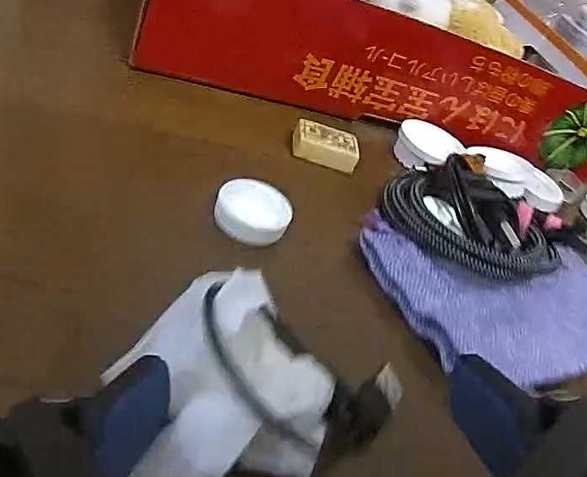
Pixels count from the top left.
### Which is the closer of the two, the surface at (405, 195) or the surface at (361, 290)?
Options: the surface at (361, 290) | the surface at (405, 195)
the surface at (361, 290)

### closer one? the surface at (200, 429) / the surface at (327, 52)
Options: the surface at (327, 52) | the surface at (200, 429)
the surface at (200, 429)

### From this vantage point, how far off is the surface at (279, 51)?
Options: 0.15 metres | 0.69 metres | 0.07 metres | 0.32 metres
0.32 metres

### How far is the surface at (188, 385) from where the picture was taken?
Options: 0.67 metres | 0.31 metres | 0.15 metres | 1.42 metres
0.15 metres

### What distance is the surface at (460, 439) from the camera at?
Options: 0.40 metres | 0.21 metres
0.21 metres

